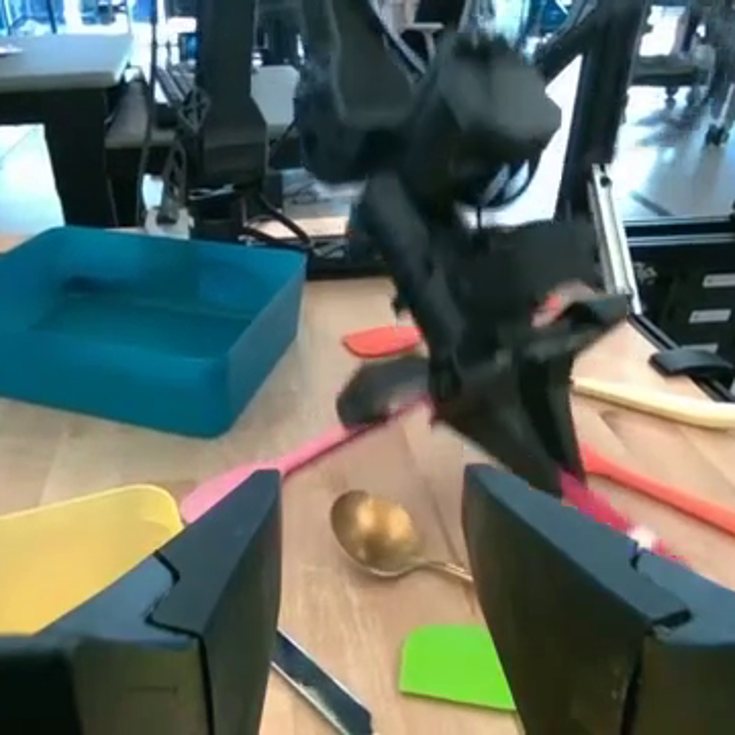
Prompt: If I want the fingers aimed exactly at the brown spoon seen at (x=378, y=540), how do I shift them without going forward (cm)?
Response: 2.7cm right / 14.5cm down.

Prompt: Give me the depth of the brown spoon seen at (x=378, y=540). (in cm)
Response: Approx. 34.8cm.

